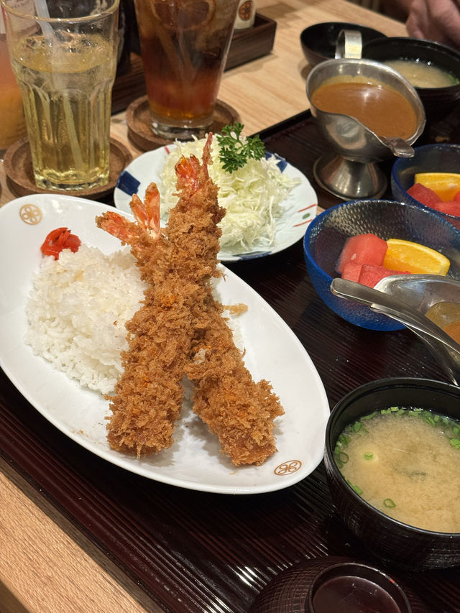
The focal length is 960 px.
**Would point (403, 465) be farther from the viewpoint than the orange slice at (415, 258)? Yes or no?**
no

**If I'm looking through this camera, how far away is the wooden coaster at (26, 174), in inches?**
The camera sees the wooden coaster at (26, 174) at a depth of 31.1in.

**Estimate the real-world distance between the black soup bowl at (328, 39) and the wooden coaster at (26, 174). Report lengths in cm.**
The distance from the black soup bowl at (328, 39) to the wooden coaster at (26, 174) is 37.0cm.

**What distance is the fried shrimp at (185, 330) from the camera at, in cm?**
The range from the camera to the fried shrimp at (185, 330) is 62.9cm.

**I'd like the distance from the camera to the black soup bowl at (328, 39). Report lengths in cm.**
Along the camera's viewing axis, the black soup bowl at (328, 39) is 98.3cm out.

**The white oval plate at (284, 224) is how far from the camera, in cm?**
Looking through the camera, the white oval plate at (284, 224) is about 77.6cm away.

